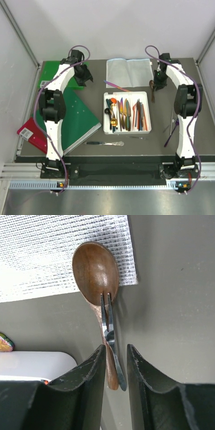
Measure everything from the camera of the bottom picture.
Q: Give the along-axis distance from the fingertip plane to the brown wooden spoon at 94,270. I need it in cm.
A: The forward offset of the brown wooden spoon at 94,270 from the gripper's fingertips along the gripper's axis is 3.1 centimeters.
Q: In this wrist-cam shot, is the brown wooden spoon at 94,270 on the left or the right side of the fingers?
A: The lateral correction needed for the brown wooden spoon at 94,270 is to the left.
